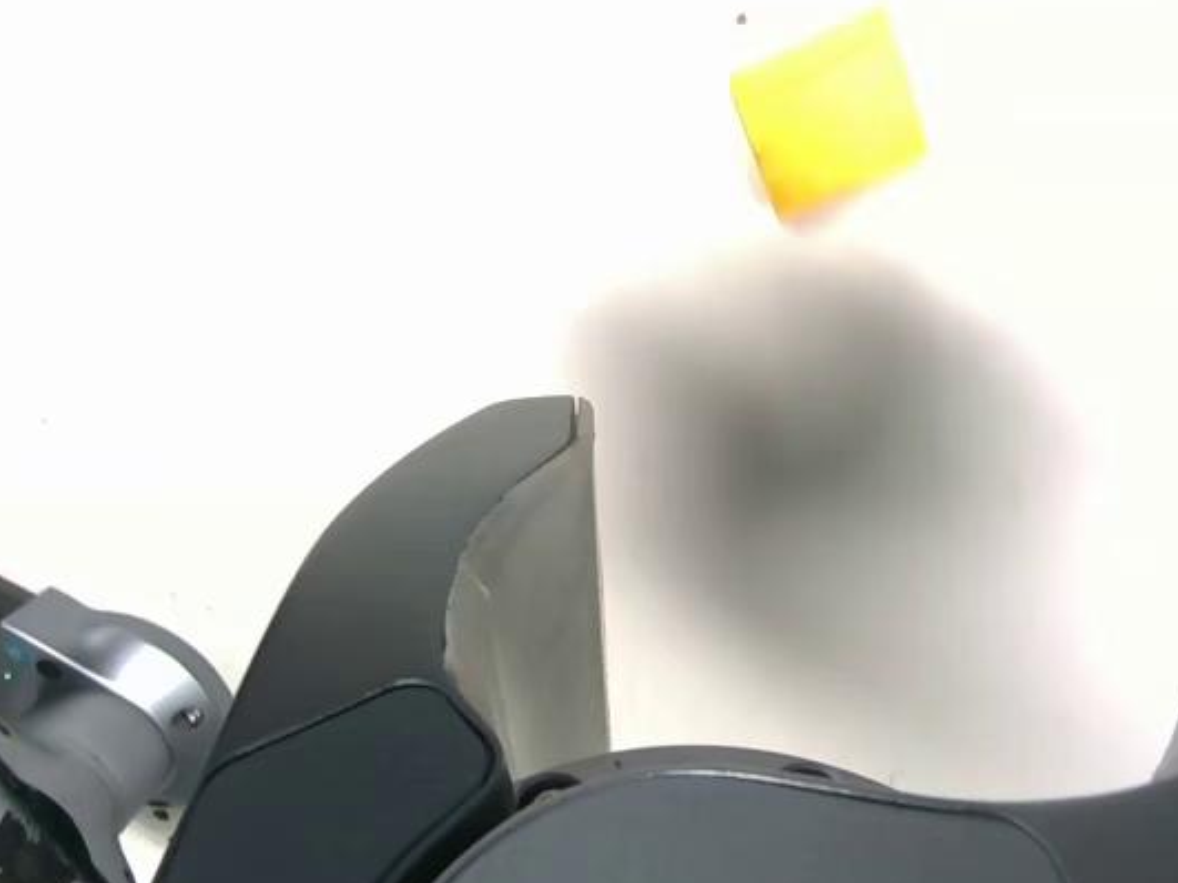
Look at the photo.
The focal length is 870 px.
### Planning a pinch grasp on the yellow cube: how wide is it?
About 0.044 m

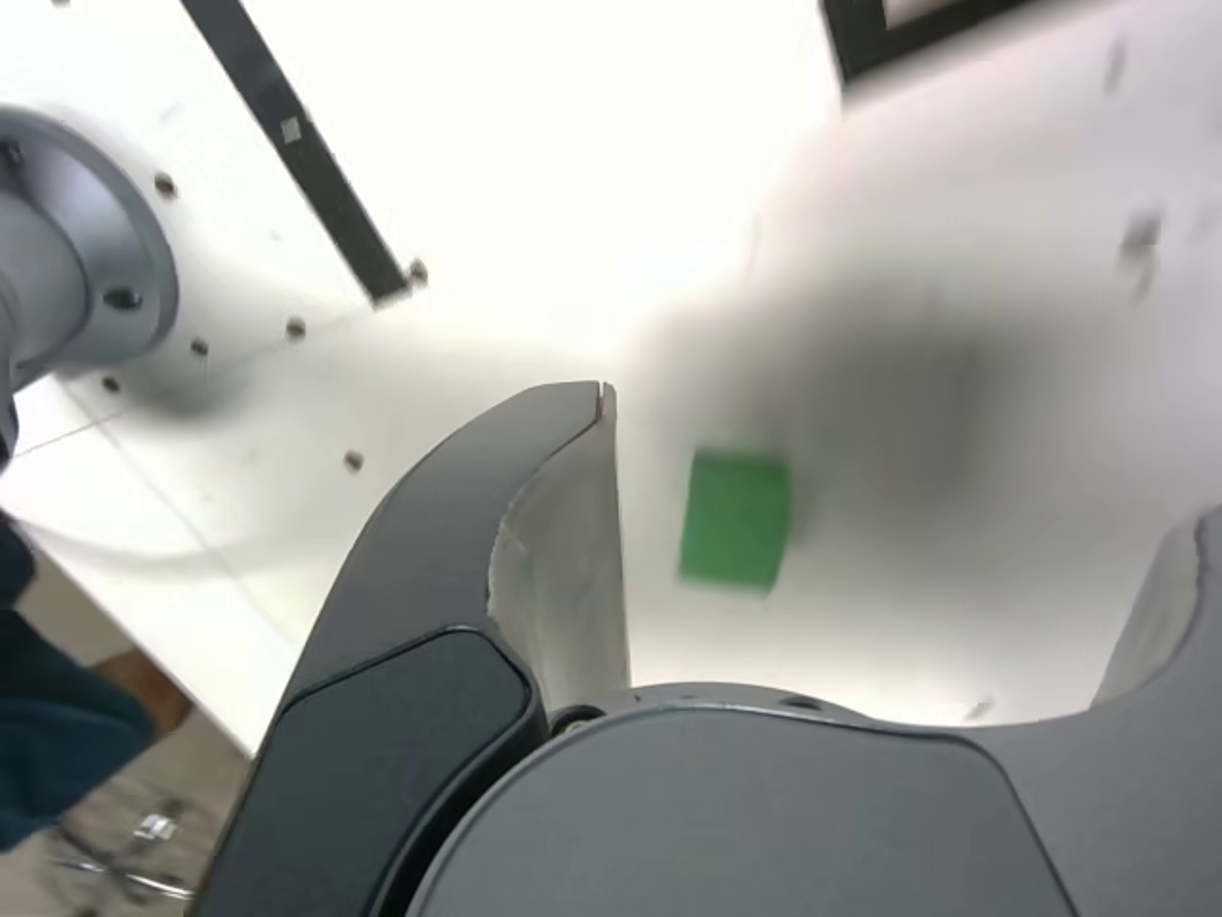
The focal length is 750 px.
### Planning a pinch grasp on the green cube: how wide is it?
About 0.045 m

